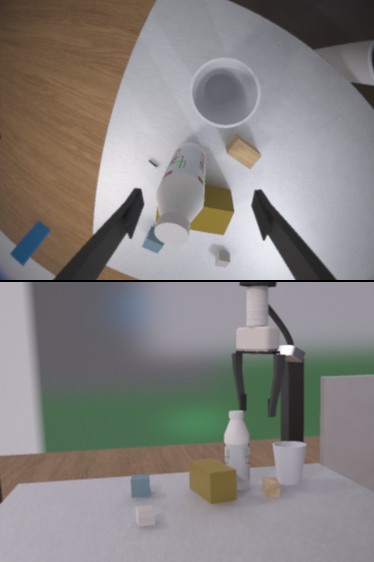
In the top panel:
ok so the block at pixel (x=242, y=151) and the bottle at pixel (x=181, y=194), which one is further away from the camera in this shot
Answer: The block
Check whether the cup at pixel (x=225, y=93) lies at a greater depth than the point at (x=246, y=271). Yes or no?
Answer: No
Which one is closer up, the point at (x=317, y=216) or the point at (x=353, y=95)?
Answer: The point at (x=353, y=95)
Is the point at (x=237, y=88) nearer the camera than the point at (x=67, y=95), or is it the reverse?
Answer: The point at (x=237, y=88)
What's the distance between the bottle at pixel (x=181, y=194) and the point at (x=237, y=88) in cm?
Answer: 16.0 cm
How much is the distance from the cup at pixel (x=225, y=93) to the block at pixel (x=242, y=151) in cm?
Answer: 8.7 cm
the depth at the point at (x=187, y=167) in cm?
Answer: 20.3 cm
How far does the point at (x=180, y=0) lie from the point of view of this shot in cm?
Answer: 21.3 cm
